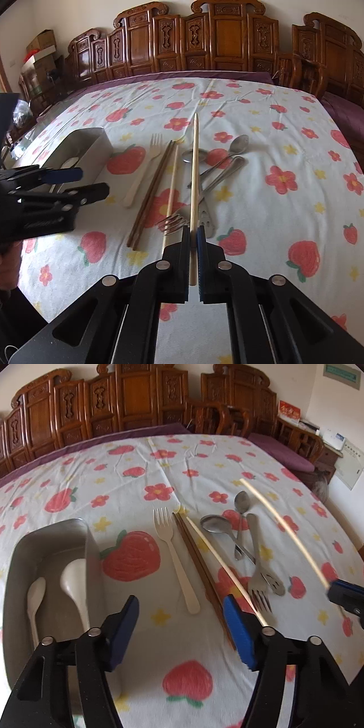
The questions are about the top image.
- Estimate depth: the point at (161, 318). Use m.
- approx. 0.141 m
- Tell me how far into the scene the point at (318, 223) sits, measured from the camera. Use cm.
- approx. 17.8 cm
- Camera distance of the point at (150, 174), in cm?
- approx. 27.6 cm
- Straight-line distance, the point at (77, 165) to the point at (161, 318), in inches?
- approx. 9.7 in
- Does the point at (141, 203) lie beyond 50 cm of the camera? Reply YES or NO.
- NO
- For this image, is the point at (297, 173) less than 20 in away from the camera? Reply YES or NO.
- YES
